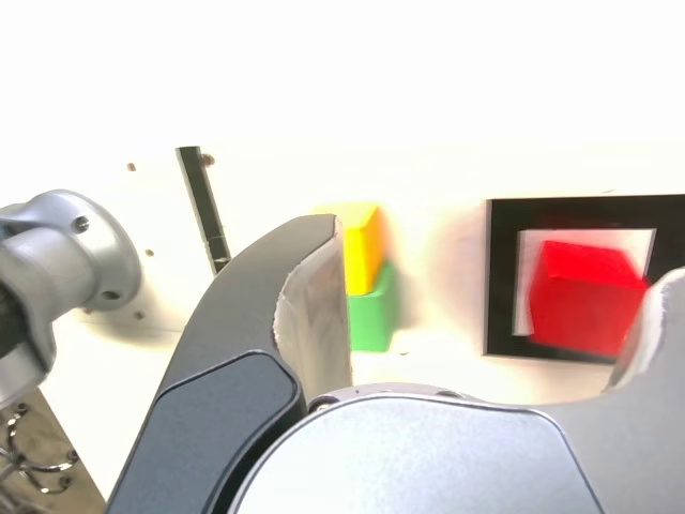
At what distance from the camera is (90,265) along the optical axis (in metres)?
0.31

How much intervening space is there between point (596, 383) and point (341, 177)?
201 mm

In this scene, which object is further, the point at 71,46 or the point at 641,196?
the point at 71,46

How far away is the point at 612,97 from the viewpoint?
0.19 metres

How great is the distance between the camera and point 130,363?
392 millimetres

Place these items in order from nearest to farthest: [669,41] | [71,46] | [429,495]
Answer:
[429,495], [669,41], [71,46]

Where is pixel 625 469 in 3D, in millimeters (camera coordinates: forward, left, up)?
(50, -35, -26)

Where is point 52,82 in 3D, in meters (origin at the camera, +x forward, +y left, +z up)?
(0.274, 0.190, 0.116)

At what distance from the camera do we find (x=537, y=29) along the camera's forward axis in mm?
184

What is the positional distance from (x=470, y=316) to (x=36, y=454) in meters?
2.71

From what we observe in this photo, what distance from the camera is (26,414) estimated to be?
6.658 ft

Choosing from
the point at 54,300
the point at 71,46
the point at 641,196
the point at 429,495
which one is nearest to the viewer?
the point at 429,495

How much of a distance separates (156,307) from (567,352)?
0.30 metres

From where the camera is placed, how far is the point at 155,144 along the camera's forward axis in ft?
0.89

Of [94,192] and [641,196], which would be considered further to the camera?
[94,192]

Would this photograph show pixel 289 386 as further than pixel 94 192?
No

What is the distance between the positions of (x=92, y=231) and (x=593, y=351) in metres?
0.33

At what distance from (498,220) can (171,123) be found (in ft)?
0.67

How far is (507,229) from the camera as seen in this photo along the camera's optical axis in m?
0.23

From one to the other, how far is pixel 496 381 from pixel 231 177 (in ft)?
0.72

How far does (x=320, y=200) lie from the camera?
25.4 centimetres

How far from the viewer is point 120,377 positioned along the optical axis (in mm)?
408

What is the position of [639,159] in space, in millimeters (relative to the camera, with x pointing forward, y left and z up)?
(195, -141, 46)
